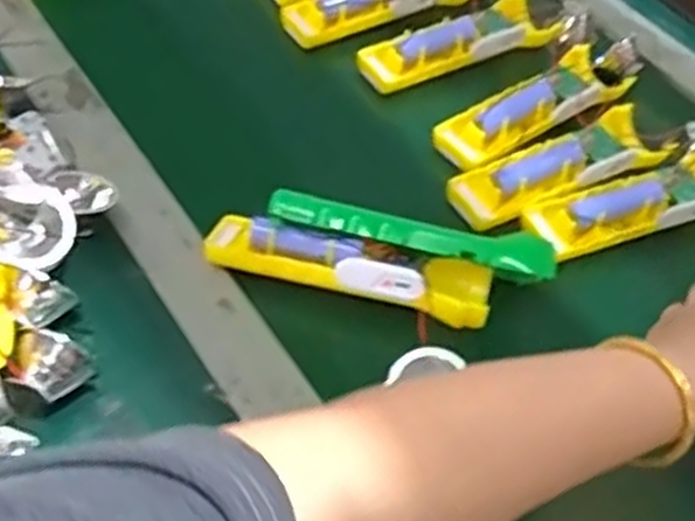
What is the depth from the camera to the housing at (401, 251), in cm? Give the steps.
Edge pixels: (216, 221), (547, 280)
Physical size parallel to the image plane ≈ 19.1 cm
Apparent size = √((547 − 216)² + (280 − 221)²) = 336 px
Focal length ≈ 850 px
Depth = focal length × physical size / apparent size = 850 × 19.1 / 336 = 48.3 cm
